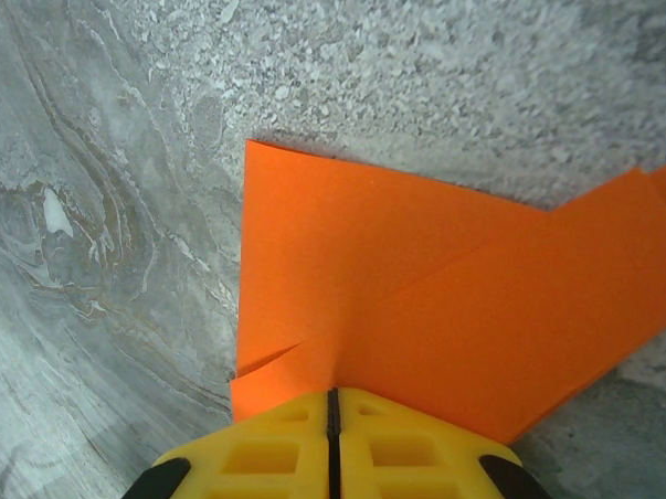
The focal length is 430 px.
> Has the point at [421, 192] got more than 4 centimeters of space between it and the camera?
yes
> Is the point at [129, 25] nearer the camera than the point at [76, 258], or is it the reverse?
the point at [129, 25]
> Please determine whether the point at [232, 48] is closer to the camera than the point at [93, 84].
yes
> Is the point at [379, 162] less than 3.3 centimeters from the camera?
no
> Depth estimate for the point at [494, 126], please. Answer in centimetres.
about 6.2 centimeters
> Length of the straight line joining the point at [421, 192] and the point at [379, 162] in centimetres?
about 0.9 centimeters
